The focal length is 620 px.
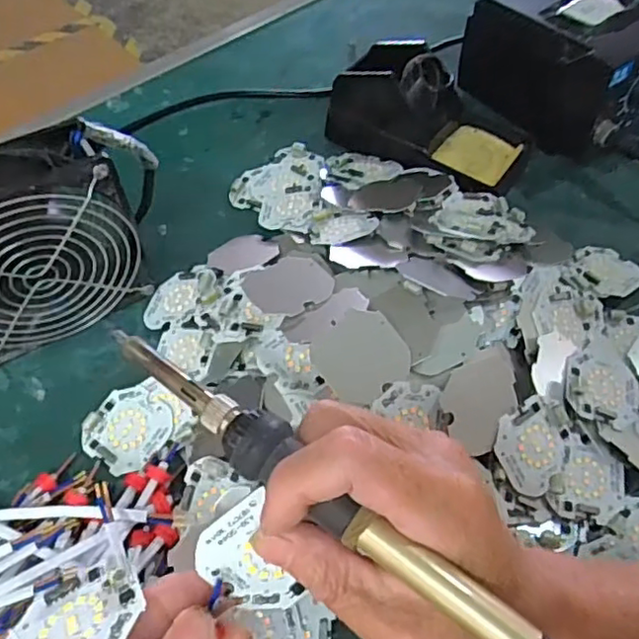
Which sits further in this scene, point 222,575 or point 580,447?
point 580,447

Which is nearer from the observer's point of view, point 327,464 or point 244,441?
point 327,464

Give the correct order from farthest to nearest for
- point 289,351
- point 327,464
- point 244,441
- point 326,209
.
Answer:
point 326,209 → point 289,351 → point 244,441 → point 327,464

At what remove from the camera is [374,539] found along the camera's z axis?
0.642 feet

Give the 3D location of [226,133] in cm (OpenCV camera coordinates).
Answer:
(-7.7, -15.4, 52.1)

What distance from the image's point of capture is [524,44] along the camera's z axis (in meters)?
0.48

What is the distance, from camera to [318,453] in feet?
0.61

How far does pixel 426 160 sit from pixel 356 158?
0.05 metres

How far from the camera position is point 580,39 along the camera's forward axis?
44.2 cm

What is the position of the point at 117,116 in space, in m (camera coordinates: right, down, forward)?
(-0.168, -0.169, 0.526)

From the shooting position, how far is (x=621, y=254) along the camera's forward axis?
0.44m

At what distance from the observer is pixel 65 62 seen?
1766mm

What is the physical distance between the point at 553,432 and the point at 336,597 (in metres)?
0.18

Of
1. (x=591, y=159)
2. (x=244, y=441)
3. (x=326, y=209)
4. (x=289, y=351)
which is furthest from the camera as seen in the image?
(x=591, y=159)

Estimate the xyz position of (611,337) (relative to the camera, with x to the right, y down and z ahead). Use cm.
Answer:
(18.9, 1.1, 39.3)

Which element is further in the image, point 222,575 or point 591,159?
point 591,159

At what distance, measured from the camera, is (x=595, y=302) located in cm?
40.0

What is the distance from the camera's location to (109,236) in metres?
0.37

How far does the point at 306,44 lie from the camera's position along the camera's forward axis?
0.58m

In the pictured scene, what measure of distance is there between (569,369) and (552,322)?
0.03 m

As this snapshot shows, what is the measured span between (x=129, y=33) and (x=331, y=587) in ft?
6.44

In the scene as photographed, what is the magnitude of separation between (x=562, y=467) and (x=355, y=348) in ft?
0.44

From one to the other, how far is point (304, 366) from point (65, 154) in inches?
6.92
